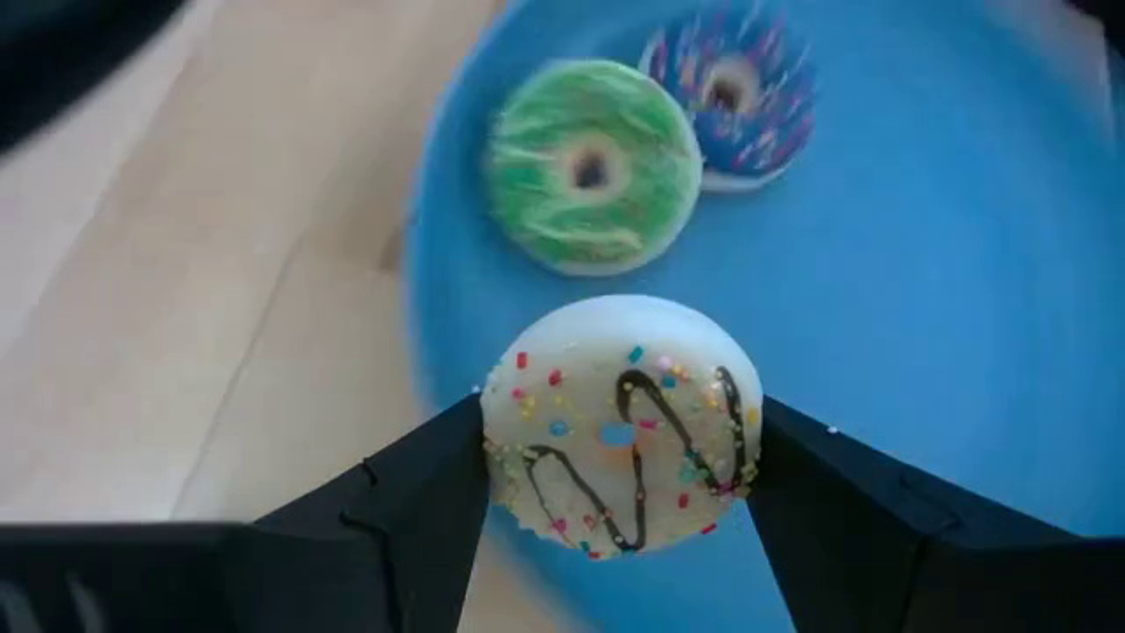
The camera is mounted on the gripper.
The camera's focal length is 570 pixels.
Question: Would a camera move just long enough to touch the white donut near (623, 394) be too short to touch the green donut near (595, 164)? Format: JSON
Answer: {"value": "yes"}

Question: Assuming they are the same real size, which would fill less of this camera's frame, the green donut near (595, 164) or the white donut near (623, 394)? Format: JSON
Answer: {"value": "the green donut"}

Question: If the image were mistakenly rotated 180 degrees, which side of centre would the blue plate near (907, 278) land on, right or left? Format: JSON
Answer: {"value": "left"}

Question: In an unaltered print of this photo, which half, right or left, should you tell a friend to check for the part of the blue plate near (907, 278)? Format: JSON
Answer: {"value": "right"}

